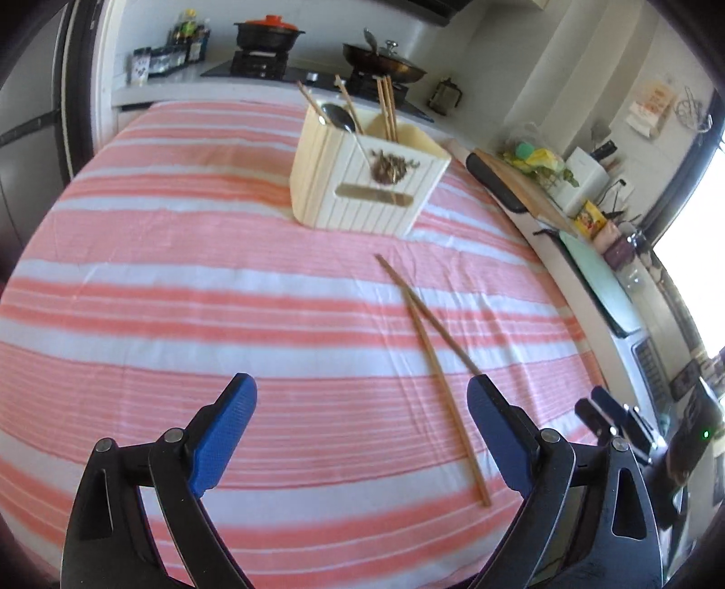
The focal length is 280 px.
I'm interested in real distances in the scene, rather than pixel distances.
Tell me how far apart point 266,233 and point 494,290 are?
31.5cm

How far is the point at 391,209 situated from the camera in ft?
1.052

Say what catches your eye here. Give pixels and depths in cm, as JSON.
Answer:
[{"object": "cream ribbed utensil holder", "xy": [369, 181], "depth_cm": 28.1}, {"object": "metal ladle", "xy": [340, 119], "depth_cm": 30.5}]

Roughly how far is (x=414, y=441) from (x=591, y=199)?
1.086 m

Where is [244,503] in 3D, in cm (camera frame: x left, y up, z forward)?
(7.5, -13.3, 13.5)

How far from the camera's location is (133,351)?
0.163 metres

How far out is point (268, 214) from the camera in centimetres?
30.7

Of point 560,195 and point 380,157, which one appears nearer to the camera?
point 380,157

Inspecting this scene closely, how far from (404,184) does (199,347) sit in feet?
0.861

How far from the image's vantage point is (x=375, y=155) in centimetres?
25.4

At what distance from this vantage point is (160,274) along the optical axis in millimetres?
211

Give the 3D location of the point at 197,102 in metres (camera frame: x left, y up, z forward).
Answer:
(0.401, 0.486, 0.473)

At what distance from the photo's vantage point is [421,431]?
21.2cm

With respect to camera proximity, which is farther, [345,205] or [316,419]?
[345,205]

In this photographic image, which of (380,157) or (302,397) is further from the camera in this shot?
(380,157)

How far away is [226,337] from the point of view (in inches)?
8.05

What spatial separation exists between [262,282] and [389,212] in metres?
0.173

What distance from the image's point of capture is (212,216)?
0.274m
